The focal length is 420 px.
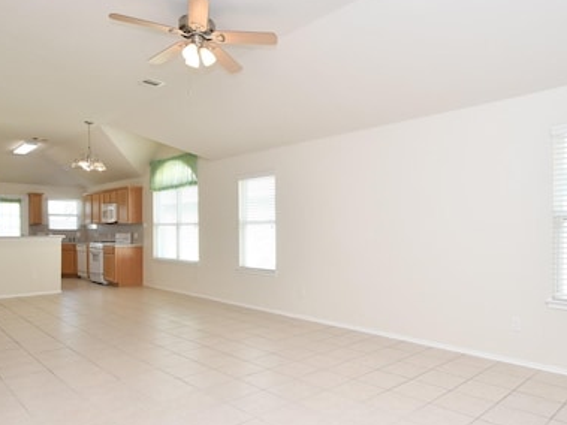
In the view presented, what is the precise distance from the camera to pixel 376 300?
5.00 meters

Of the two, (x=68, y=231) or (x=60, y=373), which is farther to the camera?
(x=68, y=231)

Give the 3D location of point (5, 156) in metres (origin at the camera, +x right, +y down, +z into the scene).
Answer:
(-6.65, -1.33, 10.85)

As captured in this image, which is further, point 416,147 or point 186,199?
point 186,199

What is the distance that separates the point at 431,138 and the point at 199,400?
3.40 meters

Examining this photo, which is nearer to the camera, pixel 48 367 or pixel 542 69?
pixel 542 69

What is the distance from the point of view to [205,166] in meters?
7.87

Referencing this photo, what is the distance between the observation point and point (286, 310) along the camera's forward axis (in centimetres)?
620

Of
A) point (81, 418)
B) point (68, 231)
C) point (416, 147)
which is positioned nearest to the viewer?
point (81, 418)

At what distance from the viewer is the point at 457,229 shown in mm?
4227

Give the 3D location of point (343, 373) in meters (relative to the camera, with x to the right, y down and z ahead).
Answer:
(0.55, 1.44, 3.68)

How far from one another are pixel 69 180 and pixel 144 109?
7205 millimetres

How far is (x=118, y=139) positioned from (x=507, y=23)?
7464mm

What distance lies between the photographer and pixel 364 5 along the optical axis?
10.9 feet

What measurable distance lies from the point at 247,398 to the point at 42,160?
10593 mm

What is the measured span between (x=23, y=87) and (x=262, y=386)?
4790 millimetres

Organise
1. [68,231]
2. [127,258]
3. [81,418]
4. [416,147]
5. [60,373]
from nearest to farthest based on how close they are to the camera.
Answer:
[81,418] → [60,373] → [416,147] → [127,258] → [68,231]

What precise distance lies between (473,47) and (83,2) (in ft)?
10.2

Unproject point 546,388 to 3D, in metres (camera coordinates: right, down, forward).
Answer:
(2.12, 1.41, 3.18)

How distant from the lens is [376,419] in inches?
108

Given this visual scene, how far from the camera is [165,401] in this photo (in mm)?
3157

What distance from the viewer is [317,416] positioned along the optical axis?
282 cm

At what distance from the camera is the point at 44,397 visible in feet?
10.8
